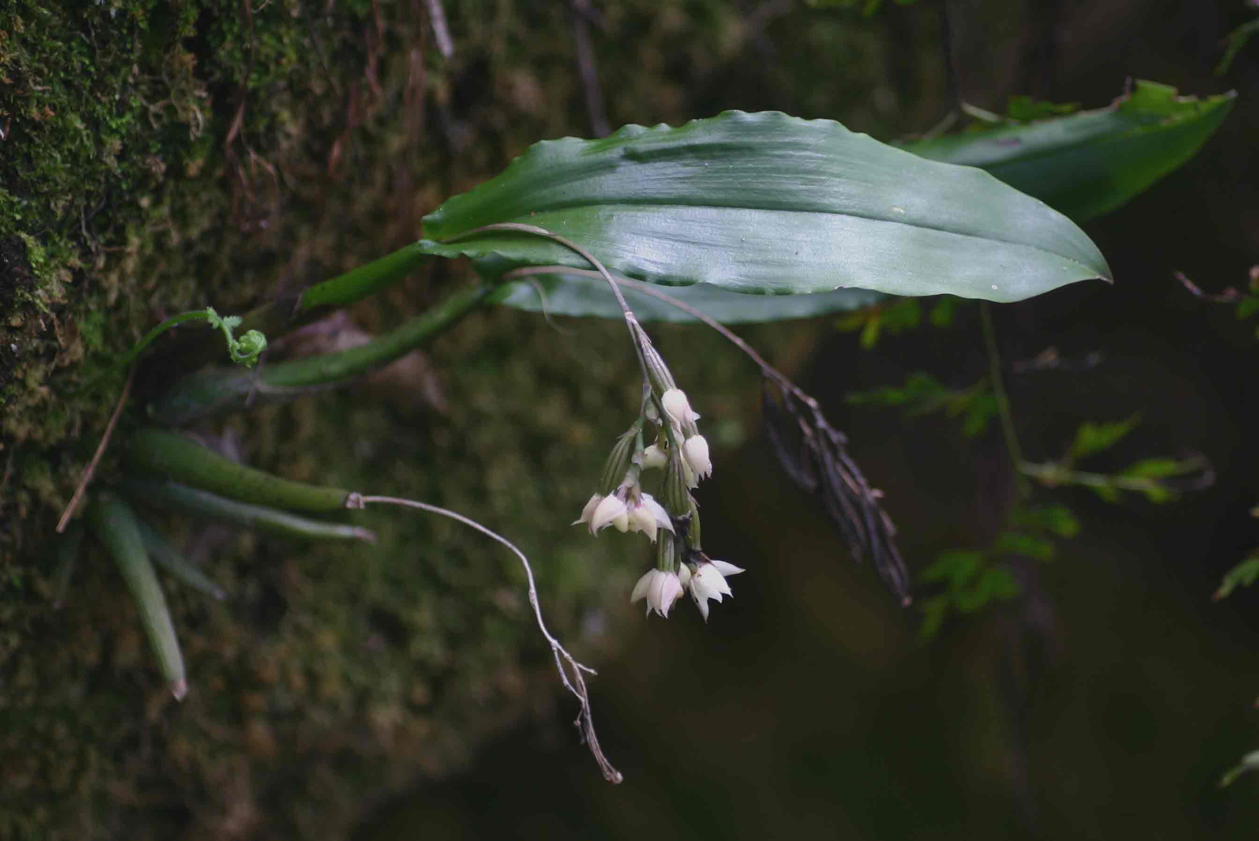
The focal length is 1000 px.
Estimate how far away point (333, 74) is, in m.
0.26
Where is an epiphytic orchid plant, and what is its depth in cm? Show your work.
Pixel: (650, 236)
Opposite edges: (68, 518), (1214, 121)
Span in the image = √((1214 − 68)² + (518 − 121)²) = 1213 px
Real span ≈ 24.4 cm
Depth = focal length × real span / span in the image = 1000 × 24.4 / 1213 = 20.1 cm
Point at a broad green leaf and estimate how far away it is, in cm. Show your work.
Pixel: (767, 212)
Opposite edges: (440, 207), (1094, 247)
Span in the image = √((1094 − 440)² + (247 − 207)²) = 655 px
Real span ≈ 13.0 cm
Depth = focal length × real span / span in the image = 1000 × 13.0 / 655 = 19.8 cm
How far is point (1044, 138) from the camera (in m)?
0.24
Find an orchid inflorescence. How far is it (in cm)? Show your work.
Pixel: (674, 492)
Opposite edges: (636, 321), (666, 616)
Span in the image = √((666 − 636)² + (616 − 321)²) = 297 px
Real span ≈ 5.3 cm
Depth = focal length × real span / span in the image = 1000 × 5.3 / 297 = 17.8 cm
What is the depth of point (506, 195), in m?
0.21
